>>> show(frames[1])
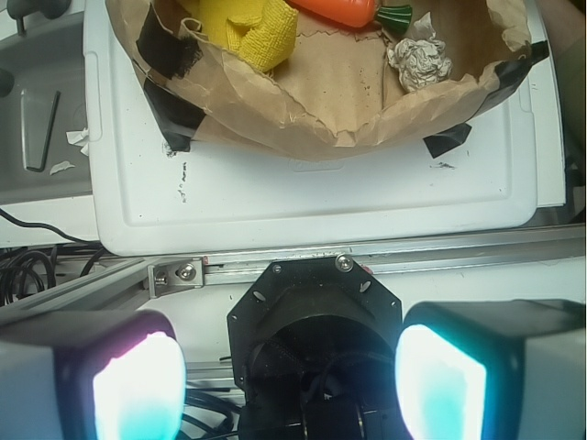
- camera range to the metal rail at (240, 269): 11.2 inches
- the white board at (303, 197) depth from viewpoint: 10.9 inches
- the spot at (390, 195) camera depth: 10.8 inches
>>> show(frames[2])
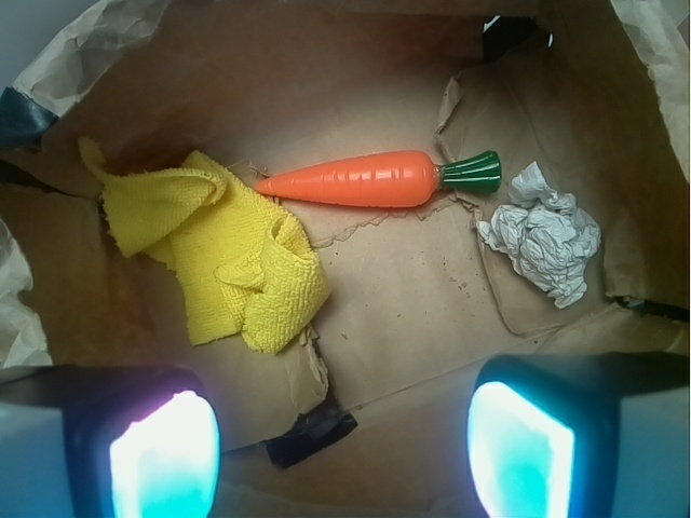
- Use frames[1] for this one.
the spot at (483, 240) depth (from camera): 10.9 inches
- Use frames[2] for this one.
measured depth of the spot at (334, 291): 7.8 inches
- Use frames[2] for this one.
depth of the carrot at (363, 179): 7.2 inches
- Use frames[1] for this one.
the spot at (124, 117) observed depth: 10.9 inches
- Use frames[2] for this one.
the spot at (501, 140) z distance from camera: 7.4 inches
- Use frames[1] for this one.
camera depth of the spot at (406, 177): 10.7 inches
